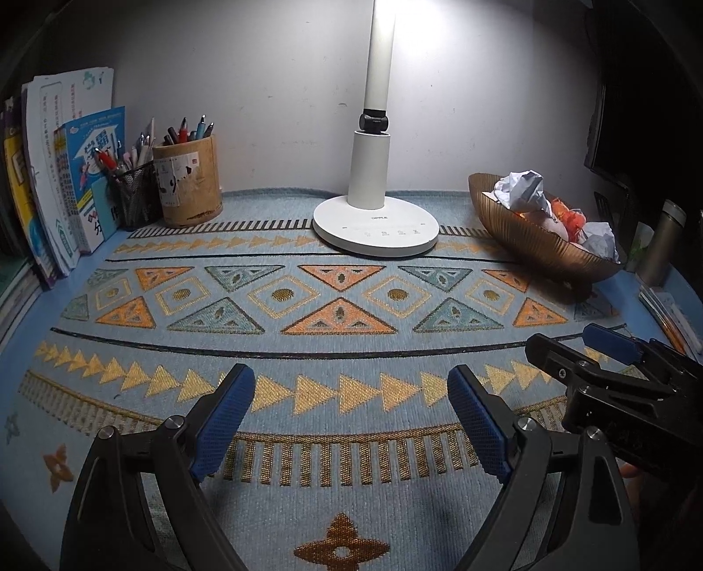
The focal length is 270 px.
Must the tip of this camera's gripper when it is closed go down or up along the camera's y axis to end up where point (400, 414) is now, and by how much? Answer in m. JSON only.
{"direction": "down", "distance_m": 0.038}

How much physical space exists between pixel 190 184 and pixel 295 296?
0.23 meters

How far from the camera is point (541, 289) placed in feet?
0.86

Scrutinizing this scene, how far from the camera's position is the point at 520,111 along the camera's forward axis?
30.9 cm

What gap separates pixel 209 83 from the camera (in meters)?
0.27

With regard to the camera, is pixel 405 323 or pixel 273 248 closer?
pixel 405 323

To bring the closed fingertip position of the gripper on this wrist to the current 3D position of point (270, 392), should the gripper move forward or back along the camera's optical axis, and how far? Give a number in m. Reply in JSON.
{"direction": "forward", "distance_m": 0.025}

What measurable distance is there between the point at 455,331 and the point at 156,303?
0.878 ft

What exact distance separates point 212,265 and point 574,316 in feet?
1.32

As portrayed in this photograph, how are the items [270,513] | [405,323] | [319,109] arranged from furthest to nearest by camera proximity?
[319,109] > [405,323] > [270,513]

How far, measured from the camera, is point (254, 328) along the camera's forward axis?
0.642ft

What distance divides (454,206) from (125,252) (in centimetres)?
50.7

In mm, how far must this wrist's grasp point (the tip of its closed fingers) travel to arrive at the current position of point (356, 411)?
41

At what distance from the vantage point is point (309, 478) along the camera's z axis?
11.6 centimetres

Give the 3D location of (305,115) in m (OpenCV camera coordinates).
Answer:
(-0.063, -0.256, 0.326)

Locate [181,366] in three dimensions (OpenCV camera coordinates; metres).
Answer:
(-0.119, 0.052, 0.161)

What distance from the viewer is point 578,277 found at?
0.742ft

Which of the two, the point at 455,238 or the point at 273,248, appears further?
the point at 455,238

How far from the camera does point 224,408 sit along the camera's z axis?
0.08 metres

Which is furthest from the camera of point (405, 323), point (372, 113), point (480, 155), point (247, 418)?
point (480, 155)

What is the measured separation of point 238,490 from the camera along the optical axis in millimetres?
105

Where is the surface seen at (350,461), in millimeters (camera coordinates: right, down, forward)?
(1, 91, 125)

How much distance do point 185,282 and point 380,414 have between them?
0.21m

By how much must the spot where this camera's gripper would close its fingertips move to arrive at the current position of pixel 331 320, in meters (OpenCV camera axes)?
(-0.013, -0.014, 0.078)

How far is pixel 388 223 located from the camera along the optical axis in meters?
0.31

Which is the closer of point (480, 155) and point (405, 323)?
point (405, 323)

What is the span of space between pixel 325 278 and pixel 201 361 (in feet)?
0.43
